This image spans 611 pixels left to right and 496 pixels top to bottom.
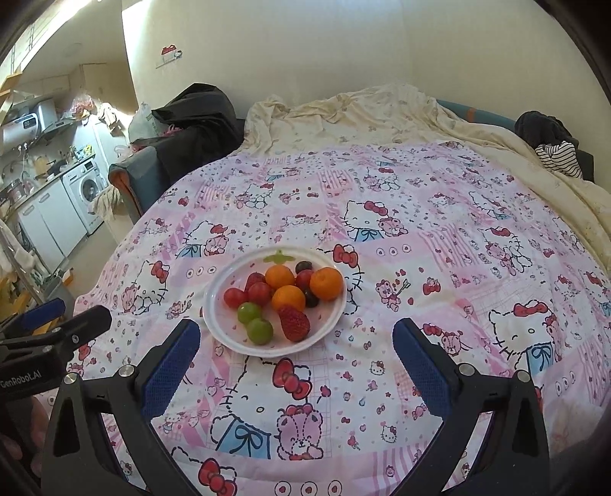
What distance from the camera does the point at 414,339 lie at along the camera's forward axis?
0.285 ft

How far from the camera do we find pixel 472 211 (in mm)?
389

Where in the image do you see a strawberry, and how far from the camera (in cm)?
(294, 323), 26.3 cm

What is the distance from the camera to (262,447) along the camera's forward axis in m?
0.16

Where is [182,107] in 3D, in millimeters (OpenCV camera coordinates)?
(-614, -793, 991)

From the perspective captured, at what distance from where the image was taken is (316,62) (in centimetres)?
122.0

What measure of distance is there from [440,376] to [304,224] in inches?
15.60

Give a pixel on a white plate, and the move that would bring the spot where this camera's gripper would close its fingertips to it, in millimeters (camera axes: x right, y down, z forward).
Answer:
(218, 324), offset (-102, 56, 156)

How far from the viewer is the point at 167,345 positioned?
0.278 feet

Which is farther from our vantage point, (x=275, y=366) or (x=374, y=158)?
(x=374, y=158)

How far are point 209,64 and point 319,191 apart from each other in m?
1.45

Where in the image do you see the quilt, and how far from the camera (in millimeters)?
(420, 237), 355 millimeters

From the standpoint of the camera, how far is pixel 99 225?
79.79 inches

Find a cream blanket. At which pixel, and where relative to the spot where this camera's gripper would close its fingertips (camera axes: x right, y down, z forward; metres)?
(363, 115), offset (0.387, -0.835, 1.018)

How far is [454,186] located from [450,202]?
10.2 cm

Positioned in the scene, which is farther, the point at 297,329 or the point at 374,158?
the point at 374,158

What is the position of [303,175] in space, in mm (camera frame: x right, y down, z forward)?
(22, -219, 633)

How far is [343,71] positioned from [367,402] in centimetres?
179.1

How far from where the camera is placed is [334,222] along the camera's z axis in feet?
1.39

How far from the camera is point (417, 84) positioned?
1193 millimetres

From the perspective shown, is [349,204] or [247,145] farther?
[247,145]
